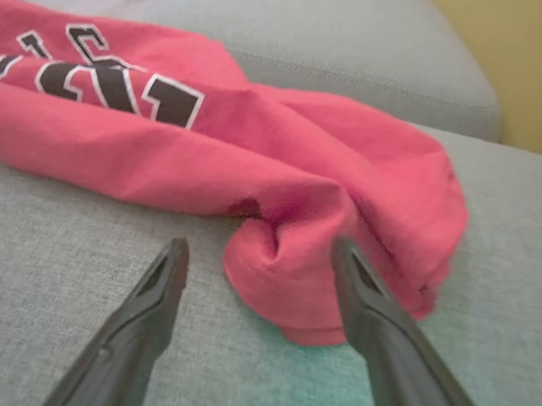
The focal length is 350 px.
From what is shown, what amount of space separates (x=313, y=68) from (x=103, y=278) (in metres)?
0.412

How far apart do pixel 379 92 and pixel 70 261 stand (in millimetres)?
432

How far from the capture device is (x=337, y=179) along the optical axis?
0.155 m

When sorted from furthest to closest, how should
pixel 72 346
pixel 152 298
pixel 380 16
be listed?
pixel 380 16
pixel 72 346
pixel 152 298

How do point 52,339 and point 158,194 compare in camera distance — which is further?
point 158,194

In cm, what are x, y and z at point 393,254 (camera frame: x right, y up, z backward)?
(5.0, -2.1, -14.7)

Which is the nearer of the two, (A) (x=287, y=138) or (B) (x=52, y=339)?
(B) (x=52, y=339)

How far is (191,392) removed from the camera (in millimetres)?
106

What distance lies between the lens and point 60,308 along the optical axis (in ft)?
0.380

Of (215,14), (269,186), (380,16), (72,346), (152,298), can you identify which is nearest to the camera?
(152,298)

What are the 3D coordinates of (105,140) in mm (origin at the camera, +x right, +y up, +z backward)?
(-67, 26, -143)

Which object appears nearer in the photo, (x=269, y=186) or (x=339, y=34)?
(x=269, y=186)

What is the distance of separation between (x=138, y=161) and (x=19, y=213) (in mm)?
54

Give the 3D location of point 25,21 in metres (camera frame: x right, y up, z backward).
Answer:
(-0.160, 0.118, -0.225)

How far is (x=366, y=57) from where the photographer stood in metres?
0.477

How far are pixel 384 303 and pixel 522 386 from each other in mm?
95

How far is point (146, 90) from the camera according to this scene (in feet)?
0.590

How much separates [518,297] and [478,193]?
3.16 inches

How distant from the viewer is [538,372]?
13.5 centimetres

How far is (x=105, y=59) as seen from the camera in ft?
0.811

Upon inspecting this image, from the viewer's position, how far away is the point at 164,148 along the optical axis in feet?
0.473

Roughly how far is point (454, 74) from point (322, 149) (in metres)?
0.429

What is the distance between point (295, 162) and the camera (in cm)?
16.7
